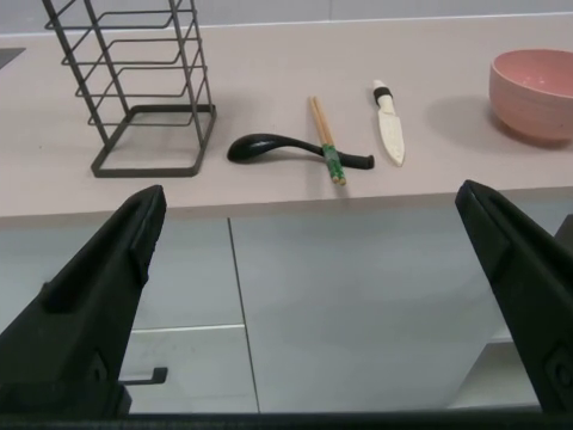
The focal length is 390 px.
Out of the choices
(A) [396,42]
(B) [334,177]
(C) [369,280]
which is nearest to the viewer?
(B) [334,177]

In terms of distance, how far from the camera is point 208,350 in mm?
586

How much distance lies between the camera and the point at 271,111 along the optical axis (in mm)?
535

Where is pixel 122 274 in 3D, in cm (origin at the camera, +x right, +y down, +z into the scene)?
(-4.0, 1.4, 9.5)

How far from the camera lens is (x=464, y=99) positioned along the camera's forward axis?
556 millimetres

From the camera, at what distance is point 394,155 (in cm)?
43.8

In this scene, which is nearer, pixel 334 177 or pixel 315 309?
pixel 334 177

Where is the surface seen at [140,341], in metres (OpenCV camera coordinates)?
(-0.211, 0.181, 0.560)

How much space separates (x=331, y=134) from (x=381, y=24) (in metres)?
0.480

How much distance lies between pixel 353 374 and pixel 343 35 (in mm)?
638

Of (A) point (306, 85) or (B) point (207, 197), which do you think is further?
(A) point (306, 85)

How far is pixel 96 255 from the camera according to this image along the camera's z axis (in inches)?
3.71

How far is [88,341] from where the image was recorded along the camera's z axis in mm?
77

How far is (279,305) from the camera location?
0.520 meters

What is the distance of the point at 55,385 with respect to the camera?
6.4 centimetres

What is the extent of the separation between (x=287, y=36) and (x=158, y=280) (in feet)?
1.800

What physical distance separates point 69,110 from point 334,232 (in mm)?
414
